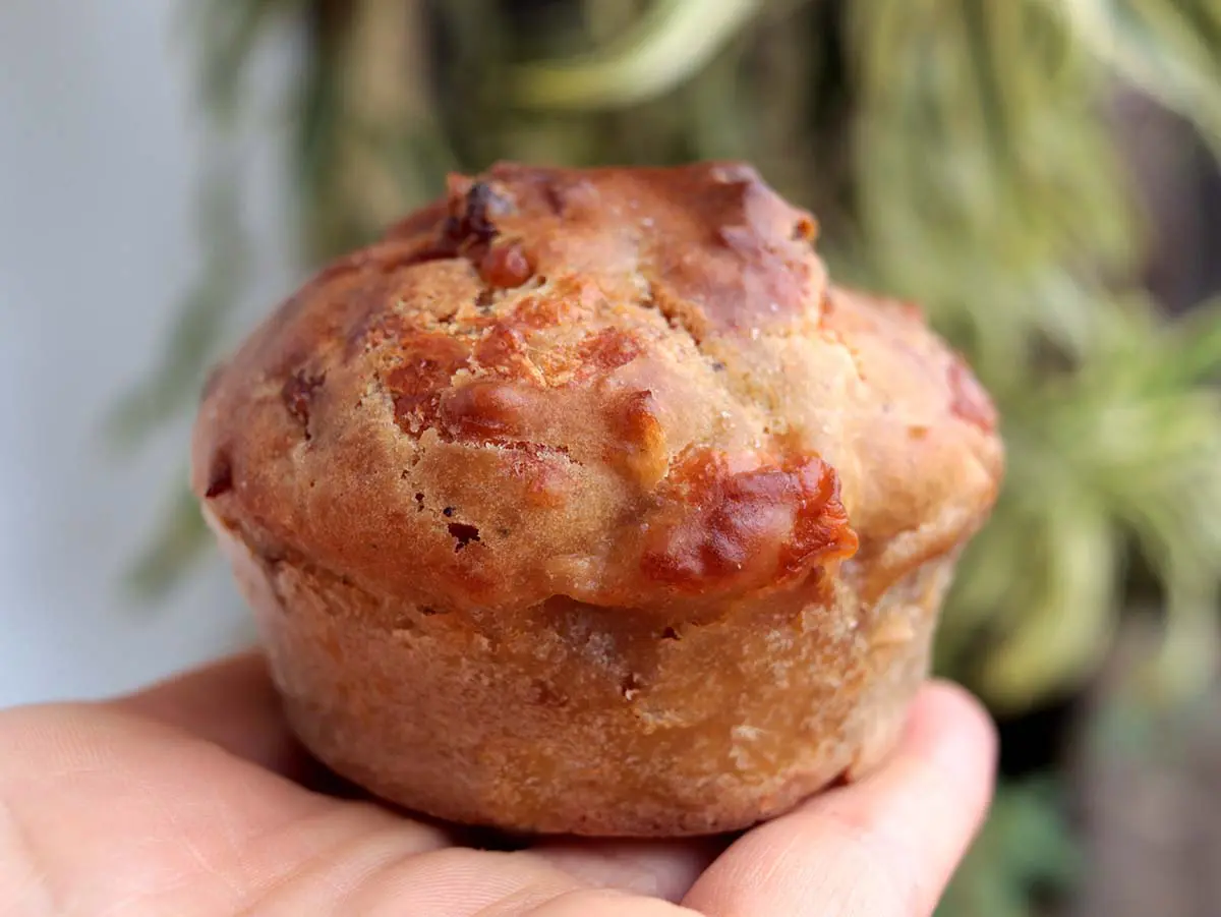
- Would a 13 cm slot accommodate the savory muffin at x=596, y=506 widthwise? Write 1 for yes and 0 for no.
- 1
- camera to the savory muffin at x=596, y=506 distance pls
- ~14.0 cm
